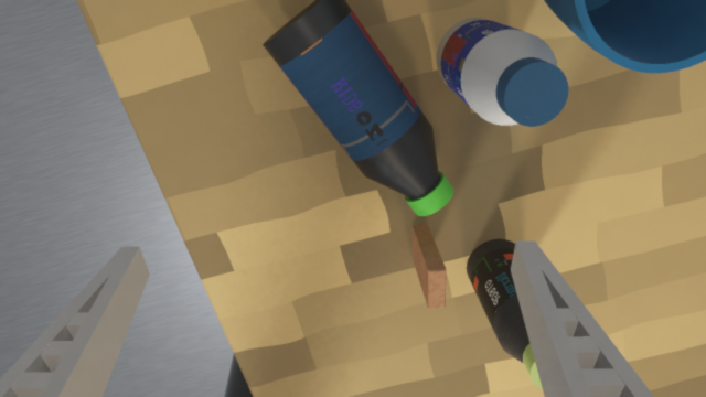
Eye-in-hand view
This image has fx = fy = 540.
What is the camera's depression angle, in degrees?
66°
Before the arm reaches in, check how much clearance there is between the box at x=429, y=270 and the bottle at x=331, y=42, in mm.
22 millimetres
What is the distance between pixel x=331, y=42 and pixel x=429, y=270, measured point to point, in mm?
150 millimetres
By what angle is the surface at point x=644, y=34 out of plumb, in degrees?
11°
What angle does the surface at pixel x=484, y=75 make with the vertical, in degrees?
27°
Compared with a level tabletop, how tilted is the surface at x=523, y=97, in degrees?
0°
